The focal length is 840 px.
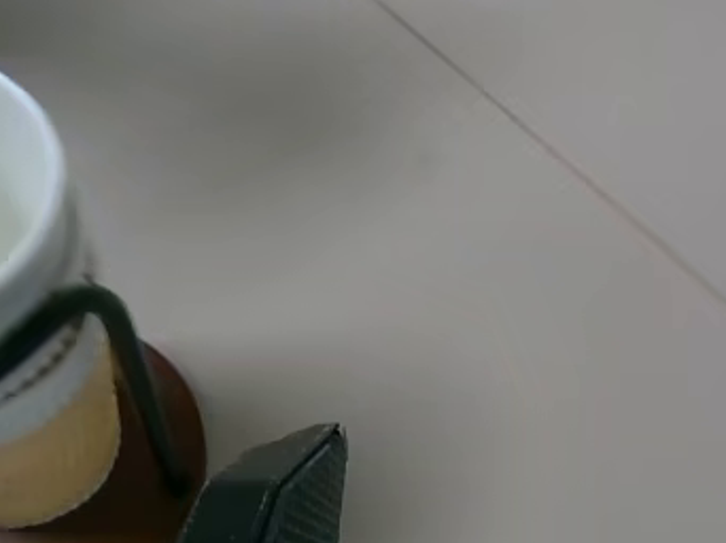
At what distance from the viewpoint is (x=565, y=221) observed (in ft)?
1.149

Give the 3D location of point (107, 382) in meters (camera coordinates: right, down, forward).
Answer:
(-0.065, 0.029, 0.223)

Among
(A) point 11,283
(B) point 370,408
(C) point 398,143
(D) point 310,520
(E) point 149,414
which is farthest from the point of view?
(C) point 398,143

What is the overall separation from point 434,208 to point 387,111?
5.5cm

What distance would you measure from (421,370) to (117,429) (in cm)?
10.5

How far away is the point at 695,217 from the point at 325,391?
18.3cm

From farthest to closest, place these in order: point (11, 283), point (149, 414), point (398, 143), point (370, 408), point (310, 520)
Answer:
point (398, 143)
point (370, 408)
point (149, 414)
point (11, 283)
point (310, 520)

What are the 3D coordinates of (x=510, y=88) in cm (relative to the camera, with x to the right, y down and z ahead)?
(6.9, -8.4, 39.1)

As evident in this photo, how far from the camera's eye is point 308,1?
411mm

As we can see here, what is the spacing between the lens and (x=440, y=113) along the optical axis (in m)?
0.379

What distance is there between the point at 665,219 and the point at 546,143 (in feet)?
0.206

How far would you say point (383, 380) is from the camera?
299 mm

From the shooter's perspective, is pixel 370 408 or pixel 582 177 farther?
pixel 582 177

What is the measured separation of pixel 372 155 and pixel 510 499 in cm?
15.8

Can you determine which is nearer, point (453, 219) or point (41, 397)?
point (41, 397)

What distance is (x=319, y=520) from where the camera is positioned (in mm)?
86

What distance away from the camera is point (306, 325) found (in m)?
0.309

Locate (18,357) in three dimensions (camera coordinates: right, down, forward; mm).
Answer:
(-64, 16, 164)

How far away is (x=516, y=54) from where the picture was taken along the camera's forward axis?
0.404 m

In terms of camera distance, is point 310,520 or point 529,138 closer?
point 310,520

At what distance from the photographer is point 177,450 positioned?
27.2 cm

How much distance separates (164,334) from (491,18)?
8.92 inches

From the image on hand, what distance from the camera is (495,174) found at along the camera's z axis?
362 millimetres
